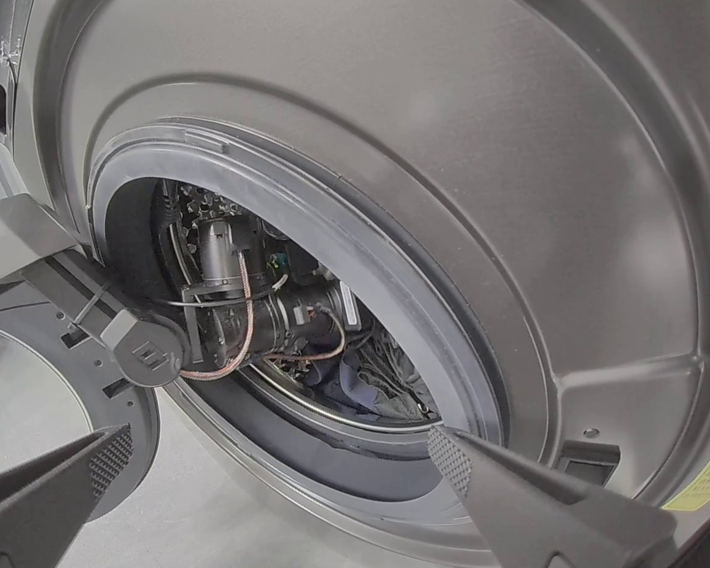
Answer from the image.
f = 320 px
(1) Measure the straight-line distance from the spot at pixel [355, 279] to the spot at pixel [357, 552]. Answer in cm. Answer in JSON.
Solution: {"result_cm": 57.2}
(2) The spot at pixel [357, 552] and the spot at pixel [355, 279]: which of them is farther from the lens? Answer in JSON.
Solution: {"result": "spot at pixel [357, 552]"}
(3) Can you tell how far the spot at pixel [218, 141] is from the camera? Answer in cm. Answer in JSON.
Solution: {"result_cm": 9.1}
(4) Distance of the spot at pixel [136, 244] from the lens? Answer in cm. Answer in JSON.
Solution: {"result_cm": 22.5}
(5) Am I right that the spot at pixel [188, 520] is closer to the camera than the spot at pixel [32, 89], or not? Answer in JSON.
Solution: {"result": false}
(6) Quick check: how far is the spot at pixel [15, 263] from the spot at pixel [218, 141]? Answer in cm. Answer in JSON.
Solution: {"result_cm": 18.1}
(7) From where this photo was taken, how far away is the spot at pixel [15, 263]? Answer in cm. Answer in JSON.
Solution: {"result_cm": 13.1}
